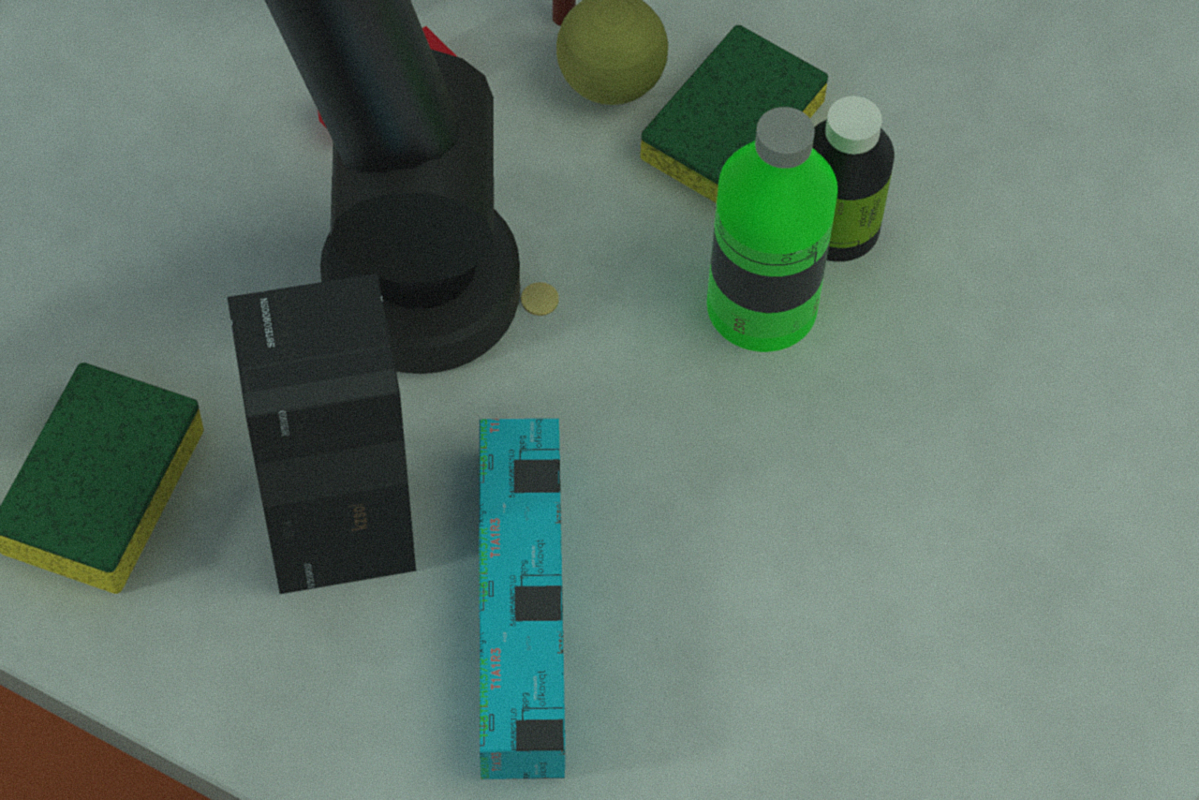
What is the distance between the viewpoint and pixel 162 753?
136.4cm

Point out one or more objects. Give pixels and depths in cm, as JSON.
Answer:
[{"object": "box", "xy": [521, 600], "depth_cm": 137.0}, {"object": "bottle", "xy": [855, 174], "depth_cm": 146.0}]

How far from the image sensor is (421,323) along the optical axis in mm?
1459

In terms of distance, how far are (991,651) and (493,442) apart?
0.289 metres

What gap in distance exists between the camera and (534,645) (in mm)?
1357

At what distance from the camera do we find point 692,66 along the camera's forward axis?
1.598 meters

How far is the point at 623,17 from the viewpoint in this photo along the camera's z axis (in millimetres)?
1532

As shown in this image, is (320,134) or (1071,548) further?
(320,134)

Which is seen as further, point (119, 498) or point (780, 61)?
point (780, 61)

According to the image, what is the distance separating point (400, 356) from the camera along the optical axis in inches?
57.62

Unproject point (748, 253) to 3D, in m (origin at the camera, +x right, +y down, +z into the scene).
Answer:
(0.080, -0.079, 1.414)

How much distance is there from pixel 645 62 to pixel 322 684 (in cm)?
41.6

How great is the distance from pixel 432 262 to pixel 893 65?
14.16 inches

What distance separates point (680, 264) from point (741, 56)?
0.458 feet

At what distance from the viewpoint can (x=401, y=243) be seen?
1383mm

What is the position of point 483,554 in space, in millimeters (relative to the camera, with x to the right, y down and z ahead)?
(-61, 81, 1383)

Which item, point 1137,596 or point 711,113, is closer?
point 1137,596

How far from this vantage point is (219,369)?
58.34 inches
